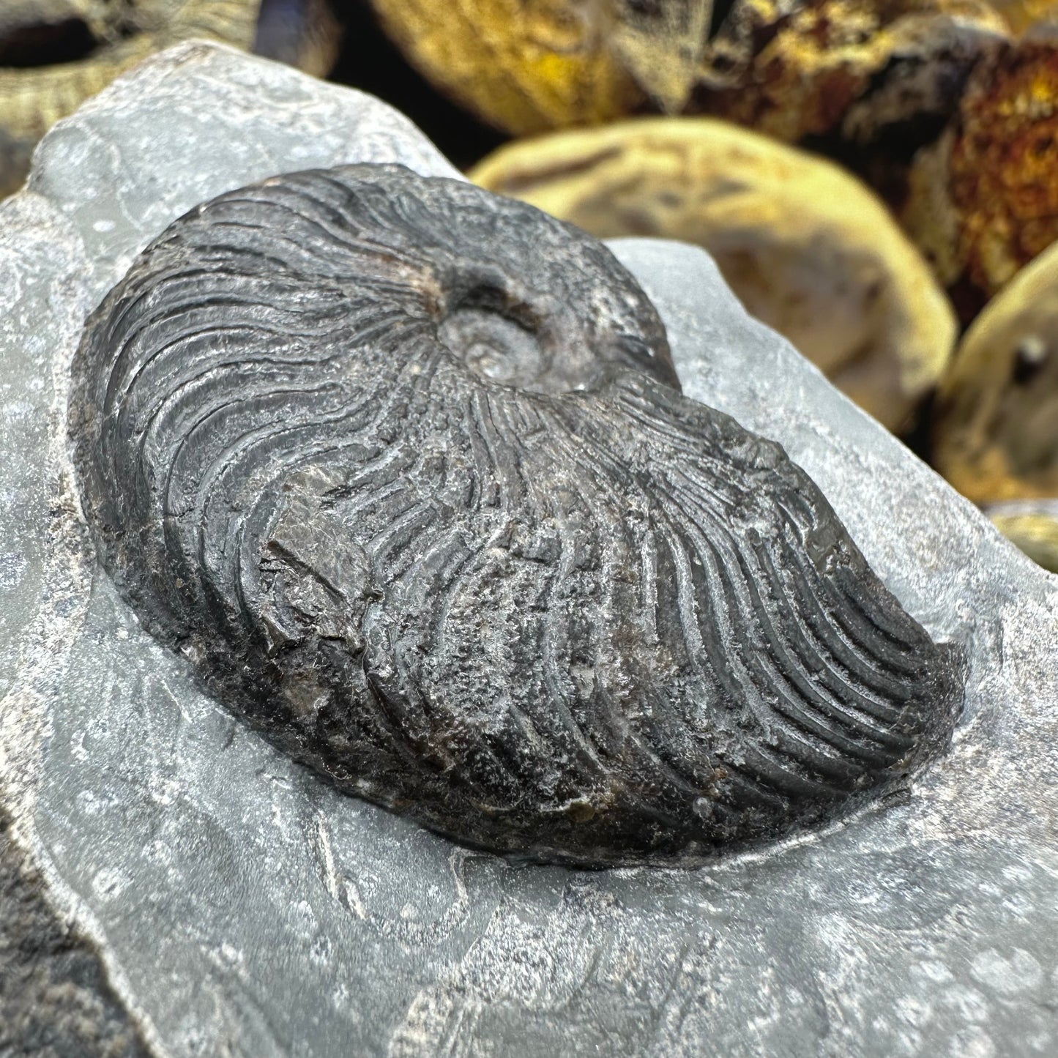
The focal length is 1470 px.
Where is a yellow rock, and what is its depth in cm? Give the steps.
Pixel: (758, 240)
Edges: (504, 147), (952, 346)
Span in pixels = √((952 - 504)² + (346 - 147)²) = 490 px
Actual span ≈ 4.8 cm
Depth = focal length × actual span / span in pixels = 1470 × 4.8 / 490 = 14.4 cm
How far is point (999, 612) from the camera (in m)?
0.094
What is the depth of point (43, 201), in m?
0.099
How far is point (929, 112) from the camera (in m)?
0.145
